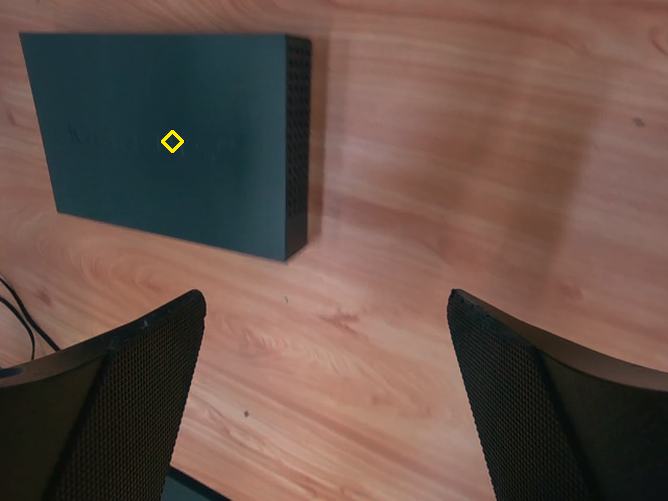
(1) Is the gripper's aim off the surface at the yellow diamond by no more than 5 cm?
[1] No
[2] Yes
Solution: [1]
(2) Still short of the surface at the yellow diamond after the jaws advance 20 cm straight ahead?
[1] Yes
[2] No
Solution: [2]
